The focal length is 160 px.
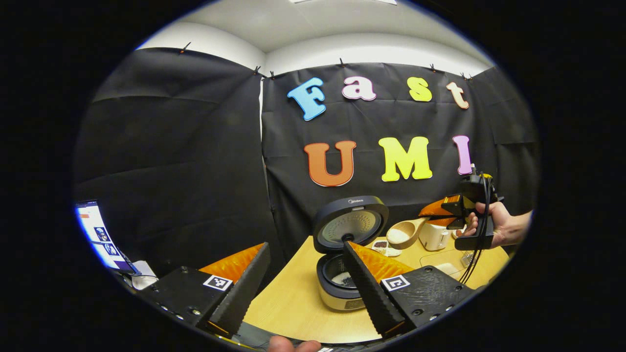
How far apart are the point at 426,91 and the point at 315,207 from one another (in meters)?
1.20

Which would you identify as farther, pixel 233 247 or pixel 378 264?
pixel 233 247

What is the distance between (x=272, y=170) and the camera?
97.1cm

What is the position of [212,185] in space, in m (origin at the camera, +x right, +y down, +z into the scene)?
(-0.485, 0.044, 0.644)

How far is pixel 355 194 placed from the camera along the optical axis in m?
0.90

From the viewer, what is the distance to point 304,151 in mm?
964

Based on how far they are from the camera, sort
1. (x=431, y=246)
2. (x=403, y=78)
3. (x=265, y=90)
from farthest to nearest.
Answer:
1. (x=265, y=90)
2. (x=403, y=78)
3. (x=431, y=246)

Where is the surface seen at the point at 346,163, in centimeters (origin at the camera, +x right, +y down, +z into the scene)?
(20.6, -9.5, 90.6)

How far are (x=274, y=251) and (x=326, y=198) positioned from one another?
557mm

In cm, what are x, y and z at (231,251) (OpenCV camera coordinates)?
(-44.4, 46.0, 68.1)

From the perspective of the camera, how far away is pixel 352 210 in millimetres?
340

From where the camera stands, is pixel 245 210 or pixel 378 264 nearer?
pixel 378 264

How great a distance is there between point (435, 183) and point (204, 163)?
129.1 centimetres

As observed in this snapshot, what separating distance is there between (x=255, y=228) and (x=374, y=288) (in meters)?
0.93

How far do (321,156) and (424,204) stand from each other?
0.73 m

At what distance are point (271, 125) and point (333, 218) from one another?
85.2 centimetres

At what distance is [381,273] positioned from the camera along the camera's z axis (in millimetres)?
79

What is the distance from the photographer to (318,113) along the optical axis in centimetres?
91.8

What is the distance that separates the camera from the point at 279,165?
0.97 metres

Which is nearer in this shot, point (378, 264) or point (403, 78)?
point (378, 264)

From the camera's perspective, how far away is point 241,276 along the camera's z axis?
0.247 ft

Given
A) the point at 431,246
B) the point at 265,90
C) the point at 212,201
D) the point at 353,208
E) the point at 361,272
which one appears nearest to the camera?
the point at 361,272

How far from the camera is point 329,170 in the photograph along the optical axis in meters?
0.93
